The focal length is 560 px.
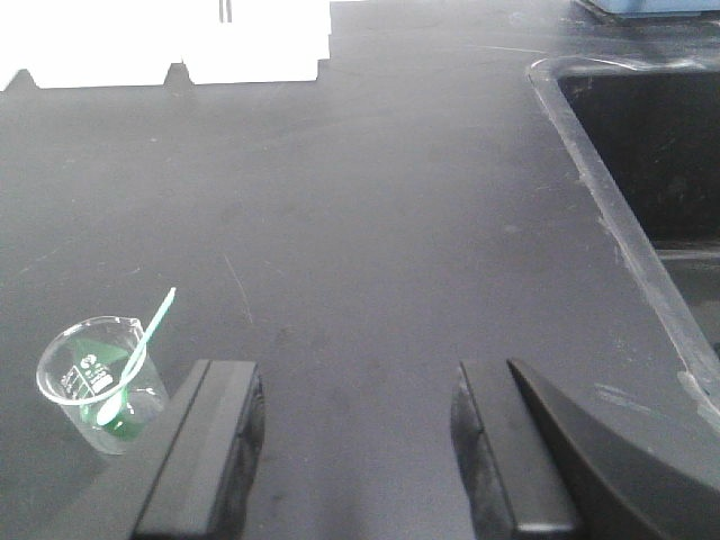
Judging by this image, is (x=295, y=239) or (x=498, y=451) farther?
(x=295, y=239)

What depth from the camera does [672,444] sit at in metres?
0.294

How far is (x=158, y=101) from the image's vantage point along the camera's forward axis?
552 mm

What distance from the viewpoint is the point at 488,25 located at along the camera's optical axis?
26.22 inches

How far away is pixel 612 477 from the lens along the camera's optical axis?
7.4 centimetres

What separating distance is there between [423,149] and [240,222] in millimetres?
175

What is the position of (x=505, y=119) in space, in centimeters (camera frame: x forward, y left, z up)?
(51.8, -13.6, 12.3)

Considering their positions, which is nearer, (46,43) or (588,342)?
(588,342)

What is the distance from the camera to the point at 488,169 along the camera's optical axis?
46.6 centimetres

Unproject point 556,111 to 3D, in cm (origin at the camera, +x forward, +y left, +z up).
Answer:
(52.8, -18.6, 13.3)

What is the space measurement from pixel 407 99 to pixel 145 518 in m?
0.515

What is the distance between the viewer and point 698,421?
30.3 centimetres

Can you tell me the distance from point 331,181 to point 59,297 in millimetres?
215

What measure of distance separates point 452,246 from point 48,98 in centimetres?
43.6

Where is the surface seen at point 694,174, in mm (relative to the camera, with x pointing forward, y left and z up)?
(681, -407, 94)

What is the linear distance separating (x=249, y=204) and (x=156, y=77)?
227mm

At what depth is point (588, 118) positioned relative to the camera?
2.030 ft

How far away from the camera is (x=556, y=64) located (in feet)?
1.942

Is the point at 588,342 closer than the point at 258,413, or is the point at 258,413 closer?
the point at 258,413

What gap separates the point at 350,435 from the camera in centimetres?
30.2

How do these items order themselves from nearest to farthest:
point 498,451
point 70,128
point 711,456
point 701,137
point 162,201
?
1. point 498,451
2. point 711,456
3. point 162,201
4. point 70,128
5. point 701,137

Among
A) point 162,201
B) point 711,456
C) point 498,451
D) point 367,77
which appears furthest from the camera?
point 367,77

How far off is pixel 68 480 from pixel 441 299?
234 mm
